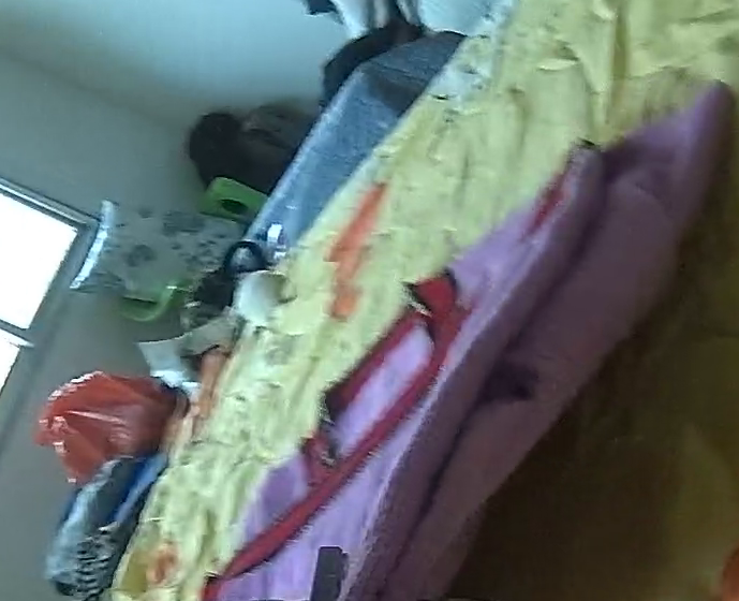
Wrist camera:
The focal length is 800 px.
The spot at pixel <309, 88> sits 3.03 meters from the camera.
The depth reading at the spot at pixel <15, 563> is 2.24 meters.
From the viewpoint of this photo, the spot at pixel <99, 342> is 2.71 meters away.
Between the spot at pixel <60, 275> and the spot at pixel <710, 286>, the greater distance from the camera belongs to the spot at pixel <60, 275>.
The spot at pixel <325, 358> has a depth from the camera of 0.61 meters.
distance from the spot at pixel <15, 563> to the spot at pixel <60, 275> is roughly 1.06 meters
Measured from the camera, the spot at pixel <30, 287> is 2.71 meters away.
